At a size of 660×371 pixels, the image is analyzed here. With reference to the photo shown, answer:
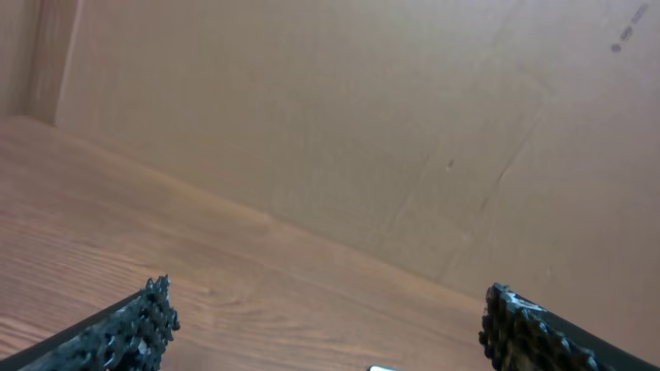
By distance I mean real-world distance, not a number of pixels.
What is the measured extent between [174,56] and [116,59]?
111 mm

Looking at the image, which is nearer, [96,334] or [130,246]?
[96,334]

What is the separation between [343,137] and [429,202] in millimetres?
210

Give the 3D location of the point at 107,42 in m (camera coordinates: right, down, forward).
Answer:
(-0.403, -0.259, 0.598)

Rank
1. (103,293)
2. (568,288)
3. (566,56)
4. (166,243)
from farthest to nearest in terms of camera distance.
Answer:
(568,288), (566,56), (166,243), (103,293)

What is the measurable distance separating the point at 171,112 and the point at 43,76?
0.806 feet

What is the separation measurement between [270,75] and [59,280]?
430 millimetres

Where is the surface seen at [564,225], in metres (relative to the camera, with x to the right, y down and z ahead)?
(0.463, 0.077, 0.657)

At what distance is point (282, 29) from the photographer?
0.58m

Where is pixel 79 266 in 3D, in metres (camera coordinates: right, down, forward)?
(-0.283, 0.091, 0.373)

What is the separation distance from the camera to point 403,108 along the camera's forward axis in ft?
2.00

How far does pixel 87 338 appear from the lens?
66 mm

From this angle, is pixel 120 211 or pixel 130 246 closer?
pixel 130 246

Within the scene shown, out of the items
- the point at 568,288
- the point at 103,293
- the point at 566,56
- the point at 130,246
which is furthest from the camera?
the point at 568,288

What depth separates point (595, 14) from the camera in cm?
55.5

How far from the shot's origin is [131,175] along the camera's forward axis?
58.5cm

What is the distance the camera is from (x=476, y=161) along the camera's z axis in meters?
0.63

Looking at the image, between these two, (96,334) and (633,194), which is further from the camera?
(633,194)

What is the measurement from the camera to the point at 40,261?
1.177 feet

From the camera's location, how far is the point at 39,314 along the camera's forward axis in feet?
1.01

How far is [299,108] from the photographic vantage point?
2.021 feet

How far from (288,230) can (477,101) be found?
42.2cm

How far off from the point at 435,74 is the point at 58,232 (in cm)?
60.6
